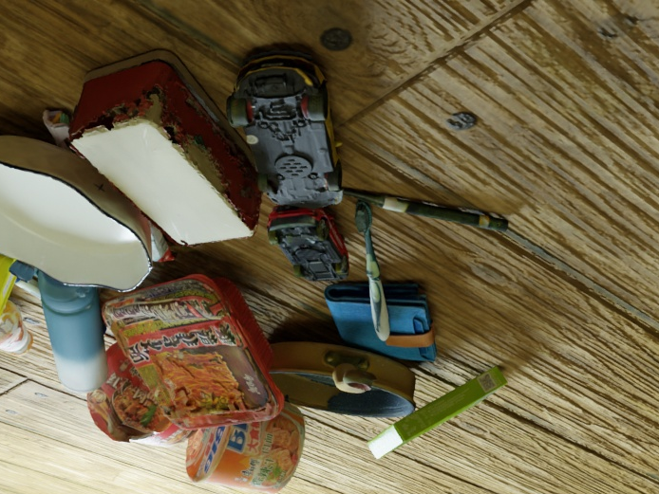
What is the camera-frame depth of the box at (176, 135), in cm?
68.6
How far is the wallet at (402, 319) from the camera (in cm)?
92.4
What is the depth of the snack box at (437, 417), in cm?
101.9
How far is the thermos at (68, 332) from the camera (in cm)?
98.8
